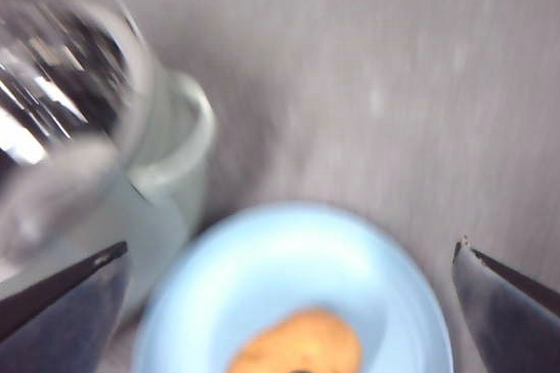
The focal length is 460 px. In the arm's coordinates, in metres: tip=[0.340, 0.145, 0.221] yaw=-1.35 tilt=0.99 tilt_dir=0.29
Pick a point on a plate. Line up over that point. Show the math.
Plate: at (296, 260)
Going straight down, the gripper lands at: (315, 366)
Error right in the image ≈ -0.014 m
Error up in the image ≈ 0.082 m
Image right, in the arm's axes = (cos(yaw), sin(yaw)) = (cos(-1.35), sin(-1.35)) = (0.219, -0.976)
Image up, in the arm's axes = (-sin(yaw), cos(yaw)) = (0.976, 0.219)
Move = error right · image right + error up · image up = -0.014 · (0.219, -0.976) + 0.082 · (0.976, 0.219) = (0.077, 0.032) m
Goal = tip + move = (0.340, 0.145) + (0.077, 0.032) = (0.417, 0.177) m
Length of the move = √(0.077² + 0.032²) = 0.083 m
Already lined up (within 0.02 m)? 0.083 ≥ 0.02, so no
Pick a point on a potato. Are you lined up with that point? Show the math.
Potato: at (301, 353)
Going straight down, the gripper lands at: (315, 366)
Error right in the image ≈ -0.008 m
Error up in the image ≈ 0.007 m
Image right, in the arm's axes = (cos(yaw), sin(yaw)) = (cos(-1.35), sin(-1.35)) = (0.219, -0.976)
Image up, in the arm's axes = (-sin(yaw), cos(yaw)) = (0.976, 0.219)
Move = error right · image right + error up · image up = -0.008 · (0.219, -0.976) + 0.007 · (0.976, 0.219) = (0.005, 0.009) m
Goal = tip + move = (0.340, 0.145) + (0.005, 0.009) = (0.345, 0.154) m
Length of the move = √(0.005² + 0.009²) = 0.010 m
Lined up (within 0.02 m)? 0.010 < 0.02, so yes
